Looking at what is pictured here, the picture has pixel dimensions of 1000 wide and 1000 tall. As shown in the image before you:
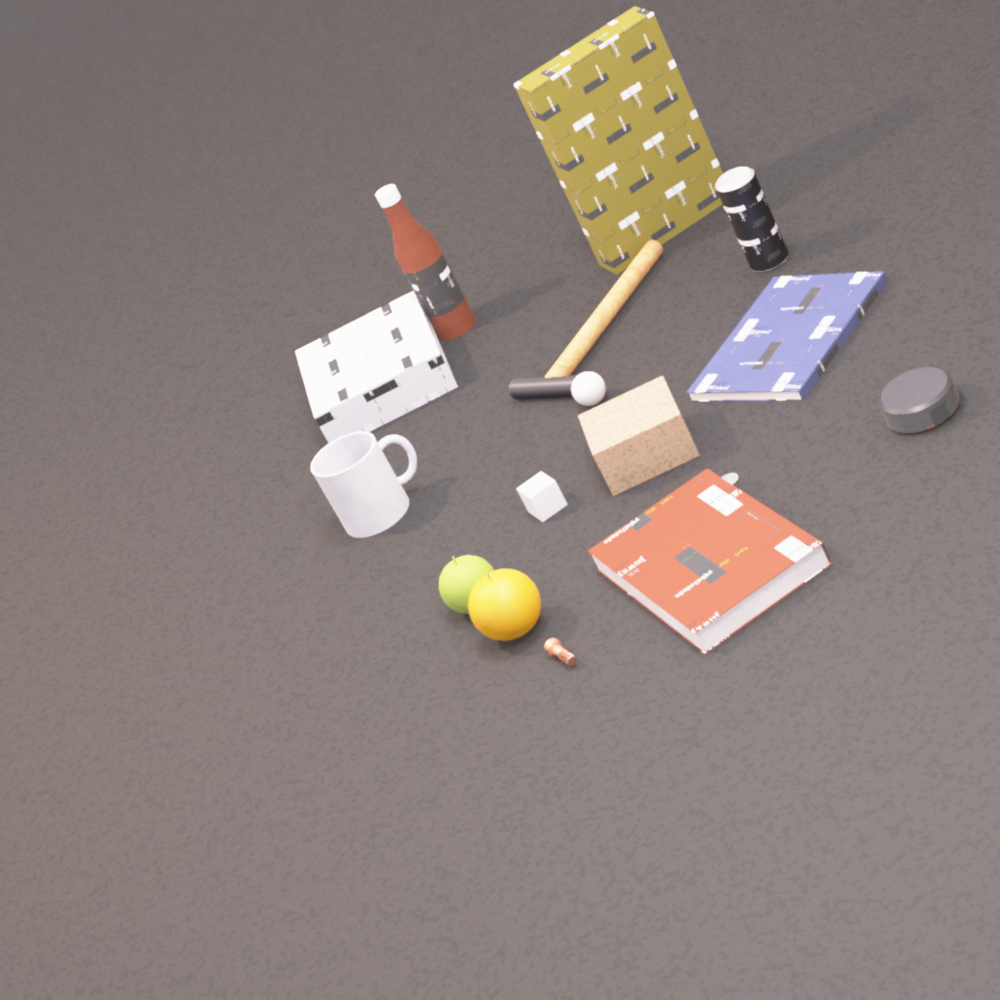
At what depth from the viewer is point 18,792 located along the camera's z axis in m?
2.79

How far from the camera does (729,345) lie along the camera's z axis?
2.88 metres

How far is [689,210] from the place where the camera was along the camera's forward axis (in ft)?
10.54

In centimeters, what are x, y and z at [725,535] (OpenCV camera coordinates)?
(24.5, 3.9, 253.1)

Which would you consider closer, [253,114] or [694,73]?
[694,73]

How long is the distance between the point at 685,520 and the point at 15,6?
3.63m

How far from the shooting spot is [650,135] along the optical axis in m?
3.15

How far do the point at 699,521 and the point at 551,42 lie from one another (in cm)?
164.0

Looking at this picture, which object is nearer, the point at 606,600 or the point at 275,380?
the point at 606,600

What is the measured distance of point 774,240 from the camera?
3.00 m

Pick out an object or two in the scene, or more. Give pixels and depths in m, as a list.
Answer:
- book (788,338): 2.838 m
- cube (542,496): 2.759 m

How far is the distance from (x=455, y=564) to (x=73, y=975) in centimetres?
61.8

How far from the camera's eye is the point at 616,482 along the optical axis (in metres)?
2.74

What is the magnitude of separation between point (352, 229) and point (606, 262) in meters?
0.65

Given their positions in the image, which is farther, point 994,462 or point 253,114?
point 253,114

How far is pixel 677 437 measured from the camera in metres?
2.72

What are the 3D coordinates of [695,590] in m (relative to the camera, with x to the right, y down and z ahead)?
(0.207, 0.096, 2.473)

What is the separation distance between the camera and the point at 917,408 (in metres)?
2.56
